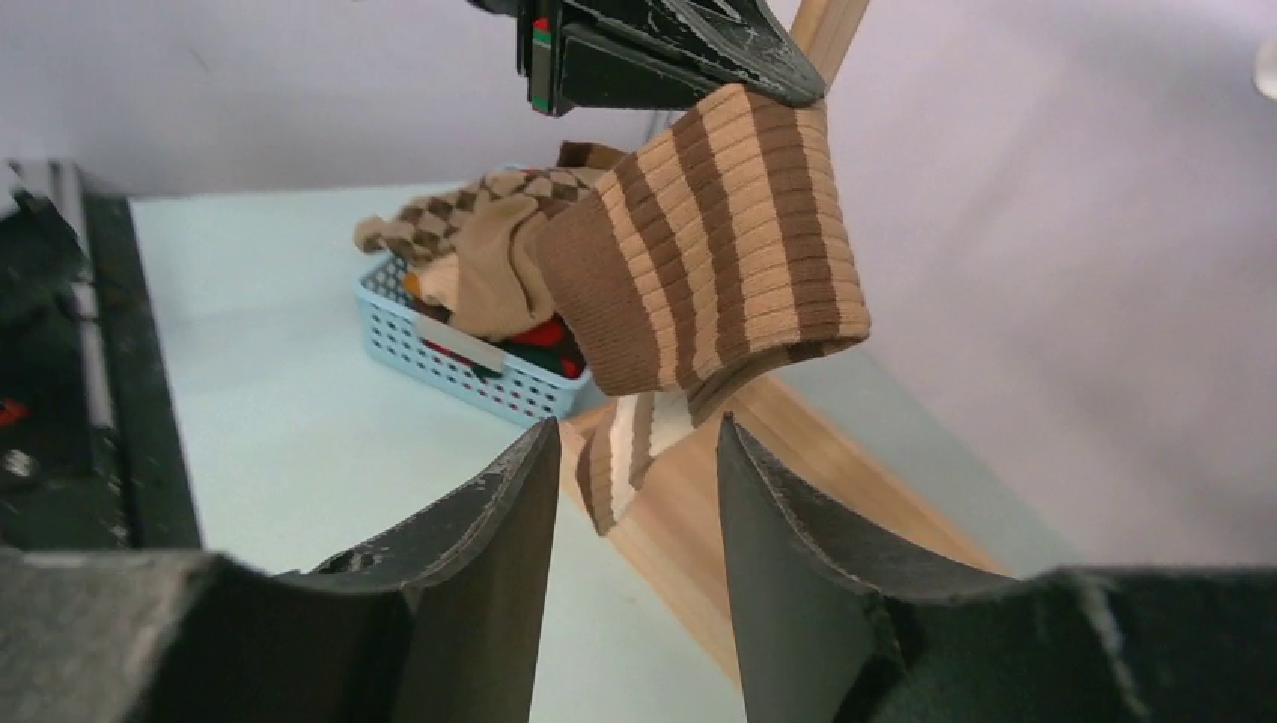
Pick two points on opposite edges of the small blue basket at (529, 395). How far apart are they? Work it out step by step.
Physical span ≈ 19.8 cm
Edge pixels: (356, 290), (567, 415)
Apparent span = sqrt((567 - 356)^2 + (415 - 290)^2) = 245 px
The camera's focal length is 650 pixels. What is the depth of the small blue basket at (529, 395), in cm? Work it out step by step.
Distance from the camera = focal length * physical span / apparent span = 650 * 19.8 / 245 = 52.5 cm
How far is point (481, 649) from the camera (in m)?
0.073
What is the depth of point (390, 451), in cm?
51.9
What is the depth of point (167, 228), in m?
0.633
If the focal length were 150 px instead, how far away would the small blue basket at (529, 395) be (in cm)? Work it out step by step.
Distance from the camera = focal length * physical span / apparent span = 150 * 19.8 / 245 = 12.1 cm
